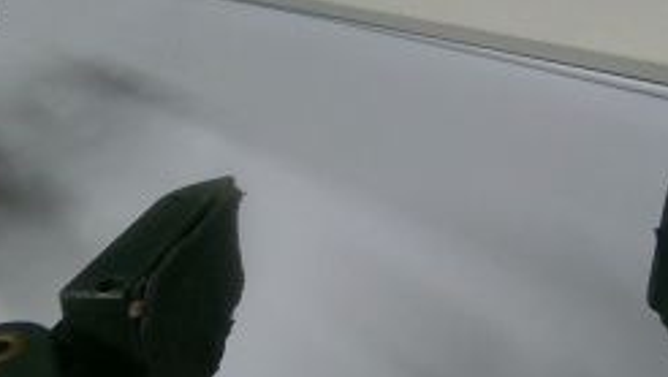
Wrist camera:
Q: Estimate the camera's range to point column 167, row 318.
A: 7.4 cm
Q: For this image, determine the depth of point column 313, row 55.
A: 29.6 cm
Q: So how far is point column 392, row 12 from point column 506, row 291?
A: 14.9 cm
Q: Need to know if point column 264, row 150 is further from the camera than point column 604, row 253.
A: yes
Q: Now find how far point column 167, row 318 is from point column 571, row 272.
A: 13.4 cm
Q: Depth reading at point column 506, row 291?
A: 17.6 cm
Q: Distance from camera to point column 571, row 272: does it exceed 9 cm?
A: yes
